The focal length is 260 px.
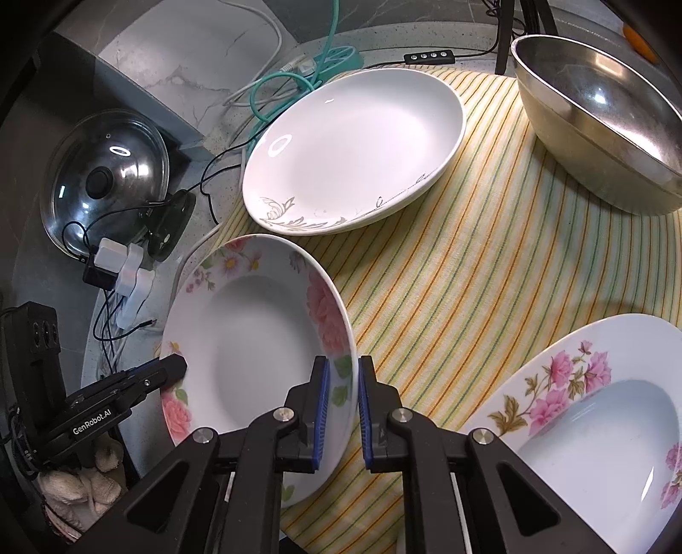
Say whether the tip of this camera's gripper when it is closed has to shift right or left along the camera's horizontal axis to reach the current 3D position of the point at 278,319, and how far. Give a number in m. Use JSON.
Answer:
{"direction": "left", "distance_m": 0.042}

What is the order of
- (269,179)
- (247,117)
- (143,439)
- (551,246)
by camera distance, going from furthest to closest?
1. (247,117)
2. (143,439)
3. (269,179)
4. (551,246)

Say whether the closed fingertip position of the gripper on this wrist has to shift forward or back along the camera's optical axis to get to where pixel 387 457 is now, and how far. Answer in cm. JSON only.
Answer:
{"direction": "back", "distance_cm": 6.4}

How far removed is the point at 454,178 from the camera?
14.4 cm

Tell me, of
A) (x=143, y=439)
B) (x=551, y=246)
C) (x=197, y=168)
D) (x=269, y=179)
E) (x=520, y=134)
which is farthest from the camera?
(x=197, y=168)

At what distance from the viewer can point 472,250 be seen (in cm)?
13.0

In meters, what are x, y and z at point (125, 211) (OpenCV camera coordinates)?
(-0.420, -0.165, 0.360)

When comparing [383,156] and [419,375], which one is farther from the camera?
[383,156]

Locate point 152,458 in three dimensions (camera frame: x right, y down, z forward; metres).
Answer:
(-0.270, 0.230, 0.246)

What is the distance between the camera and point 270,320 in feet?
0.550

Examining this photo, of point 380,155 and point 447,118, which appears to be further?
point 380,155

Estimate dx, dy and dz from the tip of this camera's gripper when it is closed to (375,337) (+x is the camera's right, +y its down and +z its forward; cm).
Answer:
(1.7, -1.4, 1.4)

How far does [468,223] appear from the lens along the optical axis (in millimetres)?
134

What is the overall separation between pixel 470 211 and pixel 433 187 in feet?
0.097

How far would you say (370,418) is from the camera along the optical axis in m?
0.079

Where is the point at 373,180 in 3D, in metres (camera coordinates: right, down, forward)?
(0.021, -0.080, 0.169)

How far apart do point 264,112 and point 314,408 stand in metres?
0.475

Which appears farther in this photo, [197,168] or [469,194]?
[197,168]

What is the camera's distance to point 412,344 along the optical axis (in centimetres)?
13.3

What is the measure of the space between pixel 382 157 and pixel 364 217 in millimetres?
76

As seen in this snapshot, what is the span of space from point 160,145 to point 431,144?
1.660 ft

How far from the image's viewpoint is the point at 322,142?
0.659 feet

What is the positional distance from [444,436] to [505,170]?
0.508 ft

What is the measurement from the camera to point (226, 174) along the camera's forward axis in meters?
0.336

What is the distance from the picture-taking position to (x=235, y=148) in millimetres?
349

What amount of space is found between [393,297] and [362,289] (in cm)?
2.0

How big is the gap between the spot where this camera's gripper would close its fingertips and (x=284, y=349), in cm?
4.7
